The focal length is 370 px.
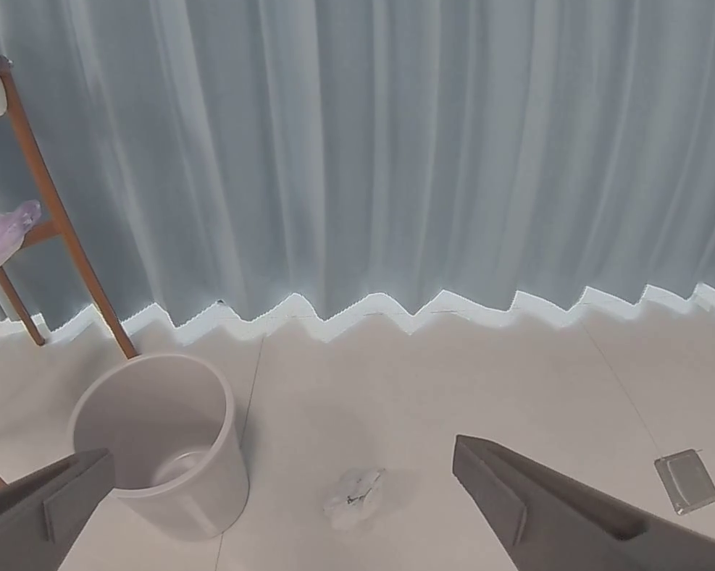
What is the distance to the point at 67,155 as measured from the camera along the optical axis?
0.605 meters

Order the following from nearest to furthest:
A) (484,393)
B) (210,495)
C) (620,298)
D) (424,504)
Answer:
(210,495) < (424,504) < (484,393) < (620,298)

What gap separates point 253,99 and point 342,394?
591mm

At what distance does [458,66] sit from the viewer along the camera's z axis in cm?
61.3

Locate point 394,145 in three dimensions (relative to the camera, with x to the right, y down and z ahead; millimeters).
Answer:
(74, -259, 679)

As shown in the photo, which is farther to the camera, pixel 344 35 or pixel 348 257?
pixel 348 257

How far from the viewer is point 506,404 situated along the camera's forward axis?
0.736 m

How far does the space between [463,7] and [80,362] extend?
1121mm

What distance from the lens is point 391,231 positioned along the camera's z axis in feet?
2.626

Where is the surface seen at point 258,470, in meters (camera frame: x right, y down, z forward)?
(-0.161, 0.320, 0.595)

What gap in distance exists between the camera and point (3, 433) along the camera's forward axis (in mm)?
578

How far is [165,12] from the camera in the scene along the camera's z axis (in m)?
0.500

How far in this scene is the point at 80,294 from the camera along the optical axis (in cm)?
78.9

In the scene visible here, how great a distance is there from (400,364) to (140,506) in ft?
1.889

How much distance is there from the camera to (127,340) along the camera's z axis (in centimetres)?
75.6

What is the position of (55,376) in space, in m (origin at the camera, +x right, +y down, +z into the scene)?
(-0.729, 0.236, 0.725)

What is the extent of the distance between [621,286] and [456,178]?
608 millimetres

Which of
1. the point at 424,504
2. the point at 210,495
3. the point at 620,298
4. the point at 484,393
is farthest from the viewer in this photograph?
the point at 620,298

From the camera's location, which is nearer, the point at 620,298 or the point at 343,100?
the point at 343,100

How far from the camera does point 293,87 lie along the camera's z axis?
0.608 m

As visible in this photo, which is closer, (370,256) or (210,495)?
(210,495)

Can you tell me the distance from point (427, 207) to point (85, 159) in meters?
0.721

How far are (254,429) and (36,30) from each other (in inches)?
35.37
